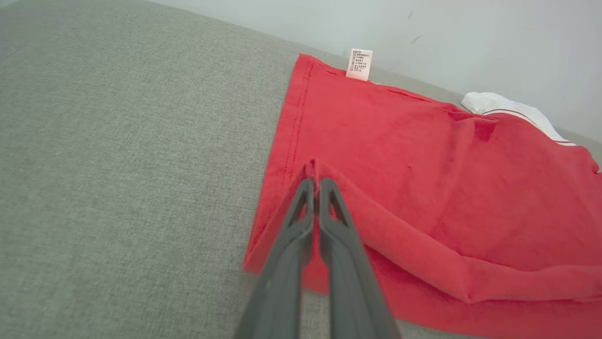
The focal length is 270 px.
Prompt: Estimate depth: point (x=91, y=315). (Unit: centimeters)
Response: ~12.0 cm

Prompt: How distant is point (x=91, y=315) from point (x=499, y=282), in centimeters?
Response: ~21.6 cm

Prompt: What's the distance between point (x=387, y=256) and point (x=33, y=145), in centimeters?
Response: ~22.0 cm

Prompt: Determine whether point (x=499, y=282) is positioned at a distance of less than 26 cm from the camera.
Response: yes

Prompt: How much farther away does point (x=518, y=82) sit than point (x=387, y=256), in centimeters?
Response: ~36.9 cm

